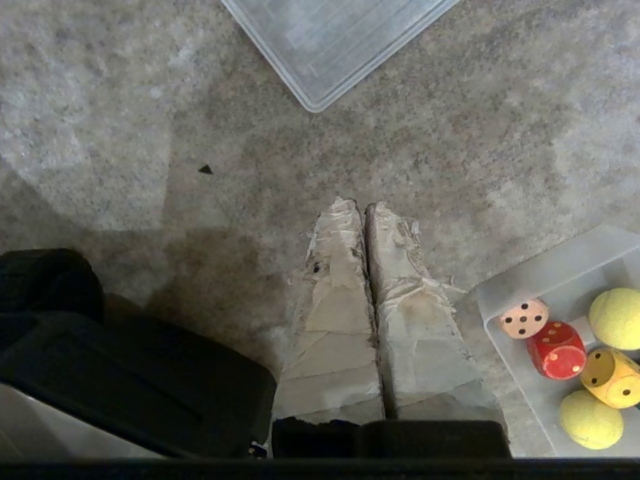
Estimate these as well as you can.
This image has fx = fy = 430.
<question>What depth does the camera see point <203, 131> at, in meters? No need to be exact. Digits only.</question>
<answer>0.44</answer>
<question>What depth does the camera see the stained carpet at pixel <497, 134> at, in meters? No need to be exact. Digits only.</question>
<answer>0.43</answer>
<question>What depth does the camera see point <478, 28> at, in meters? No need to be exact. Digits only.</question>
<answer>0.39</answer>
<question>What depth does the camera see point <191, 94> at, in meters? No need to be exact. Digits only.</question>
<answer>0.43</answer>
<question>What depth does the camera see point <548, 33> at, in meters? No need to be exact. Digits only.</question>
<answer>0.39</answer>
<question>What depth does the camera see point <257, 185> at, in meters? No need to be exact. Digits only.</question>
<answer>0.46</answer>
